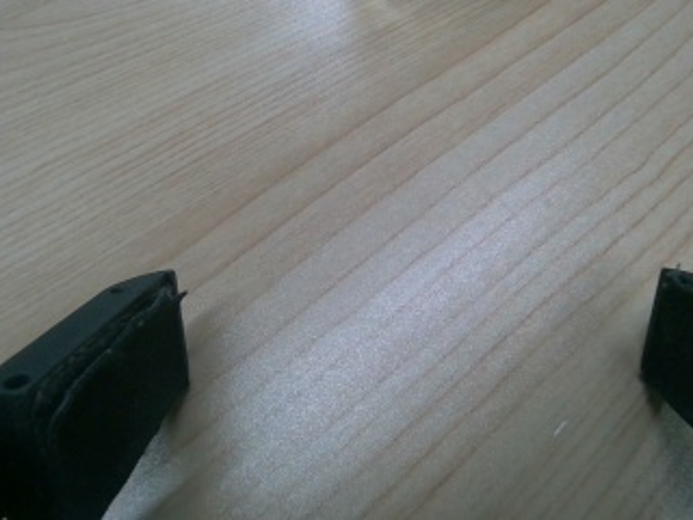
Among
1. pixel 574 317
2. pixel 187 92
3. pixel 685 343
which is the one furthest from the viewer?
pixel 187 92

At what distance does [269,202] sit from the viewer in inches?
4.61

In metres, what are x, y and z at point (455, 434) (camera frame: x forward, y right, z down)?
(0.091, 0.022, 0.034)

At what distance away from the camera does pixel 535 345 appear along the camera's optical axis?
98mm

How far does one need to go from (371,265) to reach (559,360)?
0.148 feet

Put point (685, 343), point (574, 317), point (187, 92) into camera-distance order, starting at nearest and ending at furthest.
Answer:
point (685, 343) → point (574, 317) → point (187, 92)

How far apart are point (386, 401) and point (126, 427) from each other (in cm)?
4.8

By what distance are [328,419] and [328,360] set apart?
0.012m

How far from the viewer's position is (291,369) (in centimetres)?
9.9

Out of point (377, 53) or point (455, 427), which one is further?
point (377, 53)

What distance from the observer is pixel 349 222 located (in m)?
0.114

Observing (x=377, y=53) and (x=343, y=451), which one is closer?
(x=343, y=451)

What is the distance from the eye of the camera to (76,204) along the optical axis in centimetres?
11.9

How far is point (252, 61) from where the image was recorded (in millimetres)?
139

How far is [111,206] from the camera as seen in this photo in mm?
118

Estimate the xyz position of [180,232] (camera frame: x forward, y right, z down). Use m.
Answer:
(0.114, -0.040, -0.006)

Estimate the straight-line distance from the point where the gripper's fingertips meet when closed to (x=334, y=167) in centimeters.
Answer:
3.6

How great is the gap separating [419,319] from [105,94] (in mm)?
108

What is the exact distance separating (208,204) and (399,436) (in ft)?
0.231

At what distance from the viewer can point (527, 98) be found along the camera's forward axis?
12.9 centimetres

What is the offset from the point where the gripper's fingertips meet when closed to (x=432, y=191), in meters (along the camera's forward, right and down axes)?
(0.003, 0.007, -0.025)

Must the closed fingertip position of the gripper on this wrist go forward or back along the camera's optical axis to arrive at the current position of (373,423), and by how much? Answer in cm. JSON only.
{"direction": "back", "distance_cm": 2.0}

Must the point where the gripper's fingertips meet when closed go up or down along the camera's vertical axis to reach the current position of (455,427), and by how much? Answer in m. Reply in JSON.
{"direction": "down", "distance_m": 0.026}

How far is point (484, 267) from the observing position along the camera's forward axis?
0.107 metres

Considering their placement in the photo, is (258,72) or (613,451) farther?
(258,72)

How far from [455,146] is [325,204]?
3.8 cm

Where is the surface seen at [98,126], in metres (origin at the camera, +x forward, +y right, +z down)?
(0.130, -0.067, -0.036)
